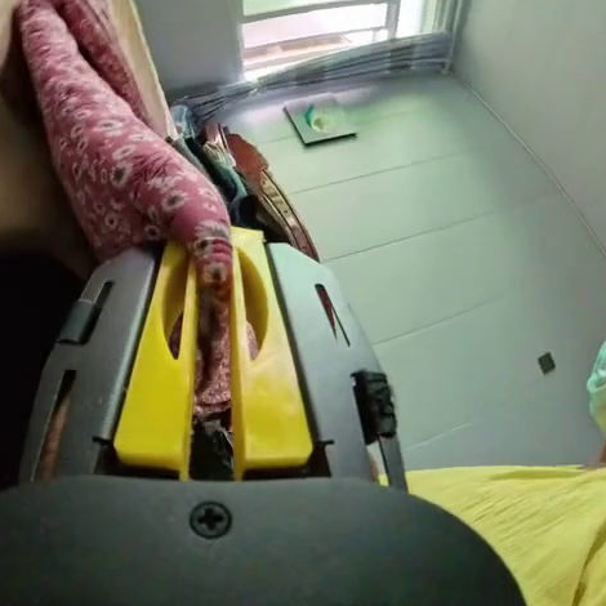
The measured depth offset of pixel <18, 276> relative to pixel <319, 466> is 0.21 m.
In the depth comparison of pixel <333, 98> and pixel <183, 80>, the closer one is pixel <183, 80>.
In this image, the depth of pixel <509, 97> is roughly 2.48 m.
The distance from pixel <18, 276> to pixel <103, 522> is 0.35 m.
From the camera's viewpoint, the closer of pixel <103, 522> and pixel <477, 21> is pixel <103, 522>.
